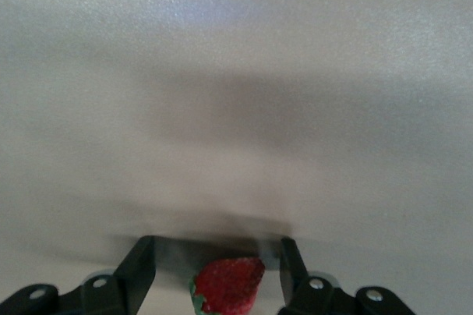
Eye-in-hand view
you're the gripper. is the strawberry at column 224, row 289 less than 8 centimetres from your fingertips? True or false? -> True.
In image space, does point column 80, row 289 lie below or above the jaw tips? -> Below.
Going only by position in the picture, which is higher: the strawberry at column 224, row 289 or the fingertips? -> The fingertips.
